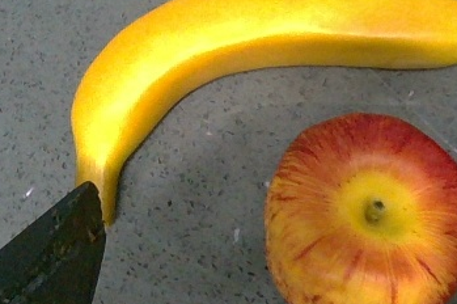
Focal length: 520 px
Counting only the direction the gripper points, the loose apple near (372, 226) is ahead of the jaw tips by 3 centimetres.
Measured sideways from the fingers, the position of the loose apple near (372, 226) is 2 centimetres to the right.
